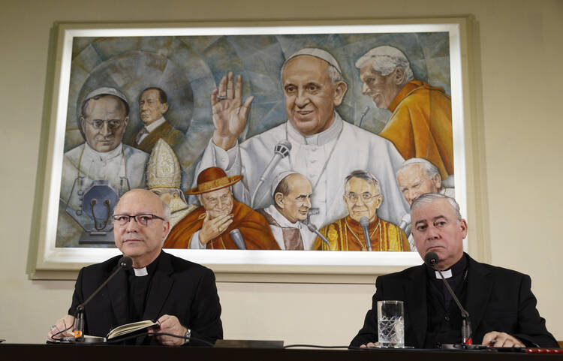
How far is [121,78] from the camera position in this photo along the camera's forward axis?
4223 millimetres

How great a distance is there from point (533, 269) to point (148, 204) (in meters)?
2.40

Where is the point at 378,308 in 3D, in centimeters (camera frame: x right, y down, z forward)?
(38, 50, 240)

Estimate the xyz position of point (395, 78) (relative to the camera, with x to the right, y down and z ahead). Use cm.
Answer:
(76, -68, 408)

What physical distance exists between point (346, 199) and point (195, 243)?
1.01 metres

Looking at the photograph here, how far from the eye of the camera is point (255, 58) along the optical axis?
4.18 m

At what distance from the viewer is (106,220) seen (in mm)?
4000

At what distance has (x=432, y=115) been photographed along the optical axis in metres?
4.00

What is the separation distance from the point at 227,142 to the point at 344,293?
124 cm

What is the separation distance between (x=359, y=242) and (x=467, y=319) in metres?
1.60

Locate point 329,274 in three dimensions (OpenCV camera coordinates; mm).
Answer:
(297, 585, 3811)

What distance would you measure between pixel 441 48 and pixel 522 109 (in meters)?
0.67

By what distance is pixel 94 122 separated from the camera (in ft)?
13.6

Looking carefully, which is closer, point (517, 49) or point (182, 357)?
point (182, 357)

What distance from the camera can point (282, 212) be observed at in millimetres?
3932

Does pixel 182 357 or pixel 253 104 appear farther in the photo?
pixel 253 104

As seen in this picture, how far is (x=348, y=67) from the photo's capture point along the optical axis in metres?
4.12

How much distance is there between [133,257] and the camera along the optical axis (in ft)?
10.1

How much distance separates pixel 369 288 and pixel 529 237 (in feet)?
3.49

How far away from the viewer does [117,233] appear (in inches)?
119
